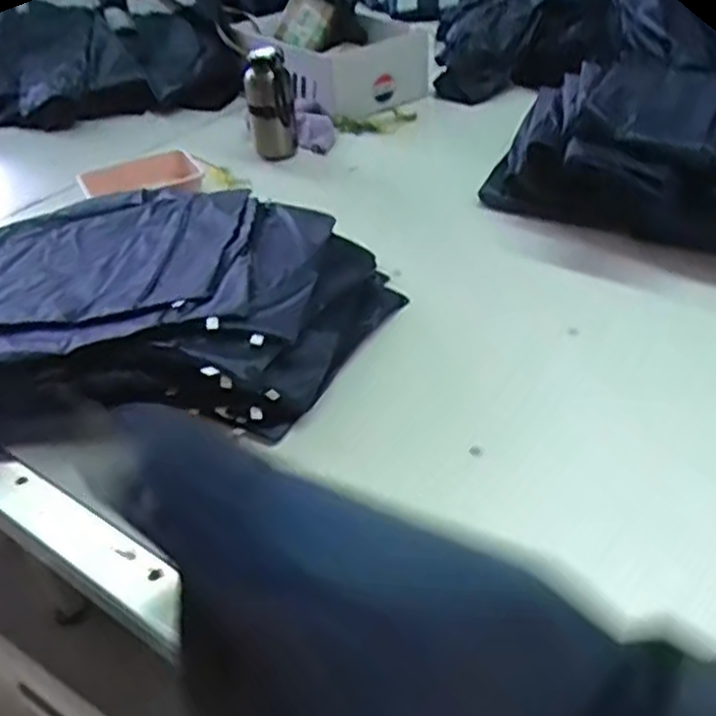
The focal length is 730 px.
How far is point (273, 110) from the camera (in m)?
1.215
